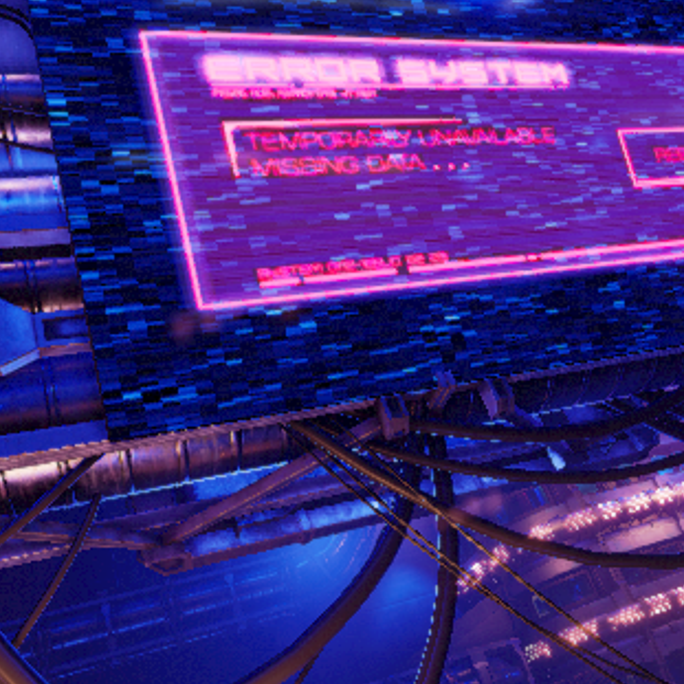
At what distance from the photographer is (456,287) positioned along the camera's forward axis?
6607 millimetres

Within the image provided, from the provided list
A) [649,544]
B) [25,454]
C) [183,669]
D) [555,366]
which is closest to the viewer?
[25,454]

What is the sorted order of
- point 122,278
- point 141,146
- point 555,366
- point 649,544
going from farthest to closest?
point 649,544, point 555,366, point 141,146, point 122,278

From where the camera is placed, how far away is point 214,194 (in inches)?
242

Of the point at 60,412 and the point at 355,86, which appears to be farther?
the point at 355,86

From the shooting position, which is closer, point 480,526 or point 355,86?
point 480,526

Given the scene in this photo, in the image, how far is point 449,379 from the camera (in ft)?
20.5

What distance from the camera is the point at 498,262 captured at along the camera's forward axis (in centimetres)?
684

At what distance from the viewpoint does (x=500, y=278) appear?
267 inches

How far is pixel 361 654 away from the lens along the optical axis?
1377 inches

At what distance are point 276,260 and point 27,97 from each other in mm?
3069

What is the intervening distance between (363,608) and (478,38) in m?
33.8

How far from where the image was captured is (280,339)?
5904 mm

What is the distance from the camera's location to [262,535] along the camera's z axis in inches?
306

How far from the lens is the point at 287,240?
20.4ft

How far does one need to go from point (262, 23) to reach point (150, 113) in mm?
1475

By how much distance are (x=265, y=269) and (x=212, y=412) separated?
1328mm

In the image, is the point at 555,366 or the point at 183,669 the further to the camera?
the point at 183,669

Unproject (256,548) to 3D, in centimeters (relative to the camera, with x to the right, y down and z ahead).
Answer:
(-97, 238, 780)

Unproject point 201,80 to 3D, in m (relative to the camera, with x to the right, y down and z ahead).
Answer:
(-1.21, -2.22, 6.47)

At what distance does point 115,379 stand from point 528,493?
103 feet

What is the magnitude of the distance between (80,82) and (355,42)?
259 cm

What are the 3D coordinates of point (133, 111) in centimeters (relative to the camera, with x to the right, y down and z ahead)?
(-172, -186, 618)
